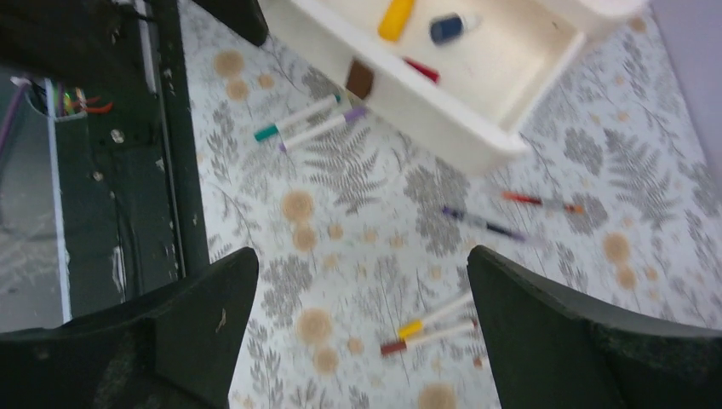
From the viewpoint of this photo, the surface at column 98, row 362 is 0.061 m away.
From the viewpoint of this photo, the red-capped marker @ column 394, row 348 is 0.435 m away.
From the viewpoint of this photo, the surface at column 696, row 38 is 0.517 m away.
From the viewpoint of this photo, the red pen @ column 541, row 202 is 0.492 m away.
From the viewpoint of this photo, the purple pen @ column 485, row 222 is 0.481 m away.
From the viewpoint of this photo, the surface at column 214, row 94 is 0.480 m away.
